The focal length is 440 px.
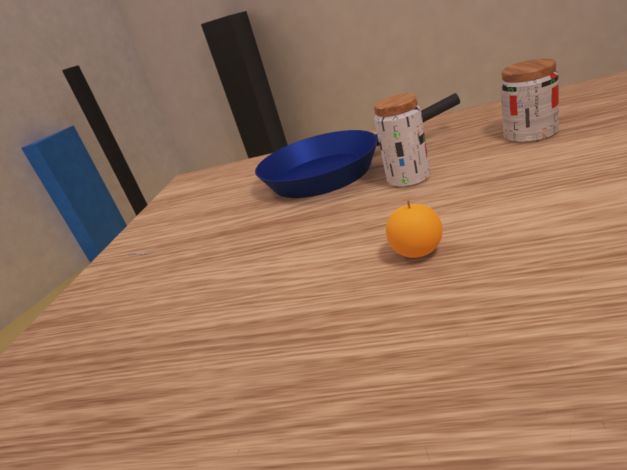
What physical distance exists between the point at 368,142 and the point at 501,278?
1.539 ft

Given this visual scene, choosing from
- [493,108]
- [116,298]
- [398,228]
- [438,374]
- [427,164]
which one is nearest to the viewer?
[438,374]

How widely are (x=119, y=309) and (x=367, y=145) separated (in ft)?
1.736

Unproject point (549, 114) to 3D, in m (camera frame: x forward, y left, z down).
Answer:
(0.701, -0.374, -0.190)

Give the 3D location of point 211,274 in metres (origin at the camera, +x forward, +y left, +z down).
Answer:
(0.632, 0.146, 0.056)

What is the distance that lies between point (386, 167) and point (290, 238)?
0.194 m

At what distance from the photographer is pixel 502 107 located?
738 mm

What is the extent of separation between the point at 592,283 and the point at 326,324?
25.9 centimetres

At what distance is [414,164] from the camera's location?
68.4 cm

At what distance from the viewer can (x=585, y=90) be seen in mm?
874

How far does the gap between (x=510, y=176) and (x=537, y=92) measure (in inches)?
5.95

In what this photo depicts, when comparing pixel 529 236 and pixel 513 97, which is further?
pixel 513 97

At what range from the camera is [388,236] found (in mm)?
521

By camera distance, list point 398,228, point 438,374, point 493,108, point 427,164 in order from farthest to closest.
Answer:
point 493,108
point 427,164
point 398,228
point 438,374

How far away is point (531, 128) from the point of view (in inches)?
28.02

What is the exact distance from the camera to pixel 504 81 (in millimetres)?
716

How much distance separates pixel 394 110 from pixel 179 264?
401 mm

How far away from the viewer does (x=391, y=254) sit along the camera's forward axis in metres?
0.551

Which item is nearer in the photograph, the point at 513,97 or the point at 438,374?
the point at 438,374

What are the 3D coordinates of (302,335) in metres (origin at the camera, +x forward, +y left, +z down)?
(0.464, 0.011, 0.105)

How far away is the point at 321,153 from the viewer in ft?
3.083

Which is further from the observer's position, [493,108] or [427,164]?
[493,108]

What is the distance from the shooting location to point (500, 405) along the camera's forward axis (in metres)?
0.334
